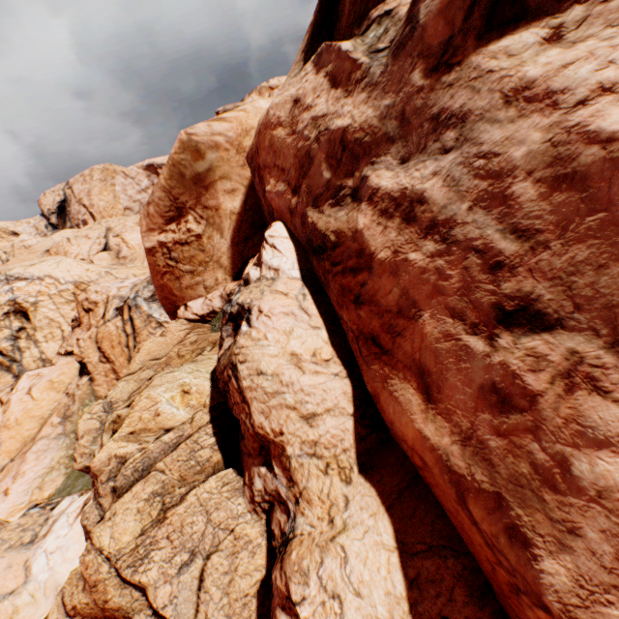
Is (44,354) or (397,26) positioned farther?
(44,354)

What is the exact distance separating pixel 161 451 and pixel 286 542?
1986 millimetres

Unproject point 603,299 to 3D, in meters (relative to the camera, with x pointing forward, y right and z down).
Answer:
(1.43, 1.36, -0.05)

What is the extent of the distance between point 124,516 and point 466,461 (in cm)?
376

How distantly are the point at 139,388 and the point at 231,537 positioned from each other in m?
2.63

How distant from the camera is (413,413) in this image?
7.25 feet

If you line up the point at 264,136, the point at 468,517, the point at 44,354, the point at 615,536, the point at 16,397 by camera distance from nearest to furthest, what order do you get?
the point at 615,536, the point at 468,517, the point at 264,136, the point at 16,397, the point at 44,354

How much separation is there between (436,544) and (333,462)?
0.95 m

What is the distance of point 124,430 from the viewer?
3.96 metres

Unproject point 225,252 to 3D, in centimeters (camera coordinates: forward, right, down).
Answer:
(532, -144, -97)

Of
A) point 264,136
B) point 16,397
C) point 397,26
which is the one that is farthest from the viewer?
point 16,397

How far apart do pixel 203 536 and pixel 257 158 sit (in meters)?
4.57

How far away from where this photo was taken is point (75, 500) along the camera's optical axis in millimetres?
7426

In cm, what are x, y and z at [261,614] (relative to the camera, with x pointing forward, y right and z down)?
(289, -45, 285)

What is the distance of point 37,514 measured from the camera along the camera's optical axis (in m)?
7.61

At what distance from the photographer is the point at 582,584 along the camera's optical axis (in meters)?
1.36

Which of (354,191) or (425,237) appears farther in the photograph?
(354,191)

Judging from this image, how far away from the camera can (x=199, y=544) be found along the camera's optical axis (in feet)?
10.7

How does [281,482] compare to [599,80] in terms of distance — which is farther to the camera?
[281,482]

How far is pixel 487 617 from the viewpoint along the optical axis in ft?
6.75

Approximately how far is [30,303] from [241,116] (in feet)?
128

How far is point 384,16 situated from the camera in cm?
305

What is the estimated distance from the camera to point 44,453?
763 inches
